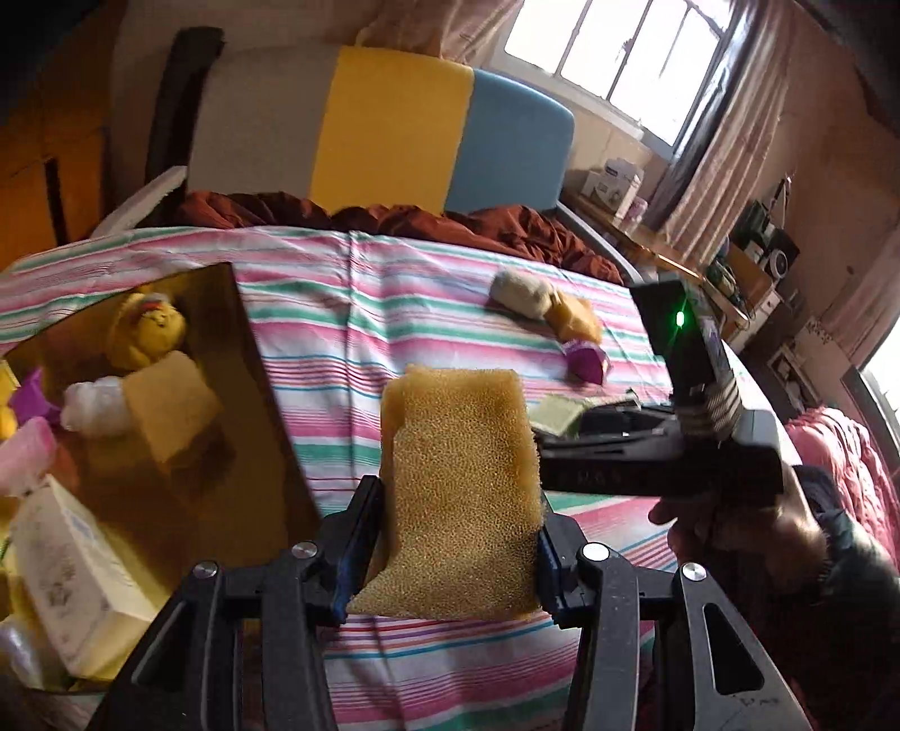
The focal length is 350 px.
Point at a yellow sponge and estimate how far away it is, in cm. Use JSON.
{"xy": [464, 521], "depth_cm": 9.1}
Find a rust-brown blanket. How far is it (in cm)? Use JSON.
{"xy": [520, 232], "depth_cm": 64.6}
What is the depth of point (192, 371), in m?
0.180
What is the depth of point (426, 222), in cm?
47.5
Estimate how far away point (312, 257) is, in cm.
36.6
